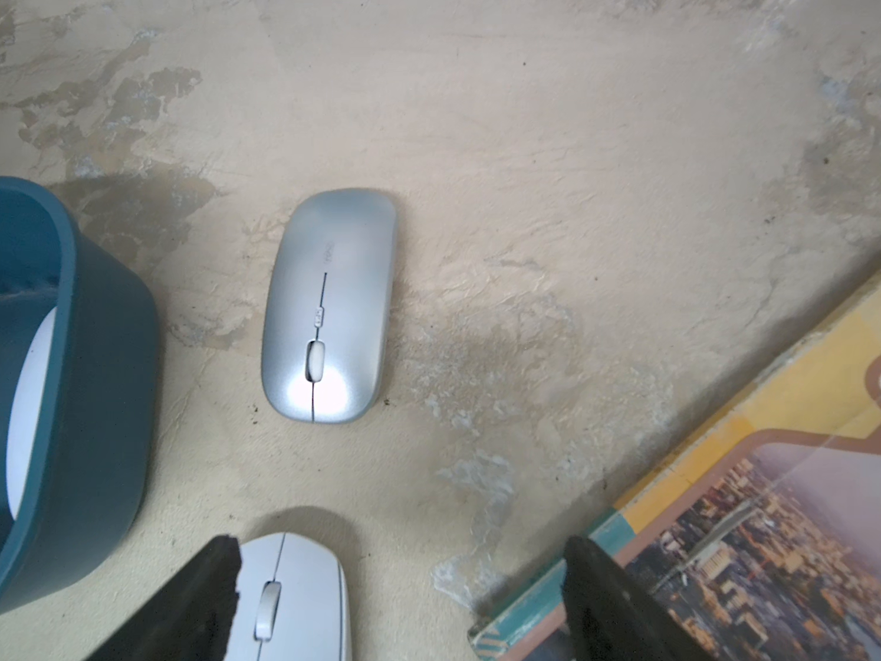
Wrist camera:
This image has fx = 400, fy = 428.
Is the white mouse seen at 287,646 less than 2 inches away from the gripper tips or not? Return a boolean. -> false
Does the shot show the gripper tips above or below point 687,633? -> above
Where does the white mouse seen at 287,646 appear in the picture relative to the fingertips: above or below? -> below
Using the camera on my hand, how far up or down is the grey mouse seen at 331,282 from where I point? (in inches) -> 1.1 inches up
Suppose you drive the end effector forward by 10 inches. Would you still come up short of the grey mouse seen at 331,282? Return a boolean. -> false
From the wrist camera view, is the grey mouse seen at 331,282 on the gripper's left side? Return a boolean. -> true
